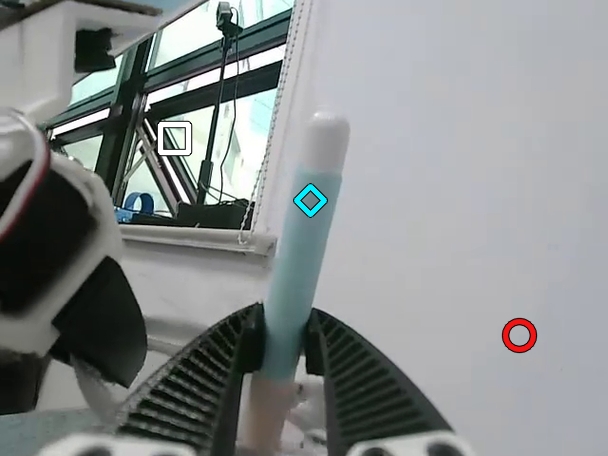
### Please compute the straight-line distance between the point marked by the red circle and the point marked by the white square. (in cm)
85.4

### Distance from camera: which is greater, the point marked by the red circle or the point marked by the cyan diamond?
point marked by the red circle

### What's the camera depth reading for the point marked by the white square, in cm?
100.6

